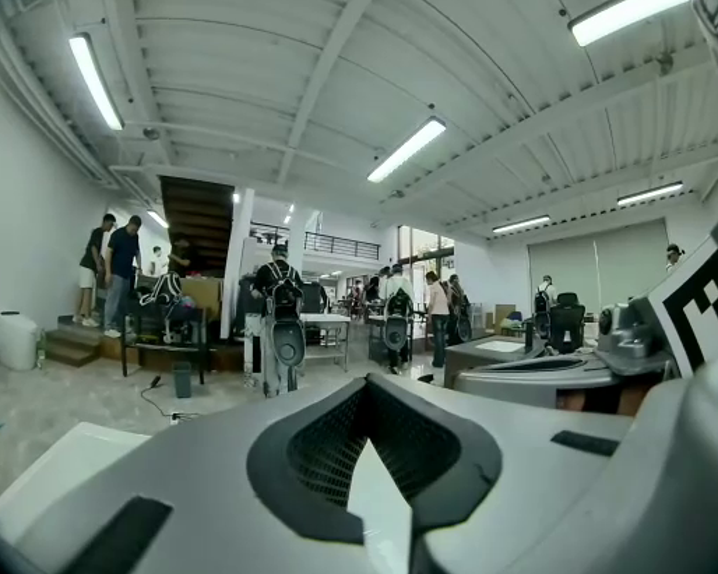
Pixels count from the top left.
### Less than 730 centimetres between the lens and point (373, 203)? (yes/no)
yes

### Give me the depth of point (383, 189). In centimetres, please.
about 323.3 centimetres

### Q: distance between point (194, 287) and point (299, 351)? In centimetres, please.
about 169.6 centimetres

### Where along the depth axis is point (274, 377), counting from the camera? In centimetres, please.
about 208.2 centimetres

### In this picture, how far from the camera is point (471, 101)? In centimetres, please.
about 133.7 centimetres

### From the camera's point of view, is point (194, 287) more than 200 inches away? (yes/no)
no

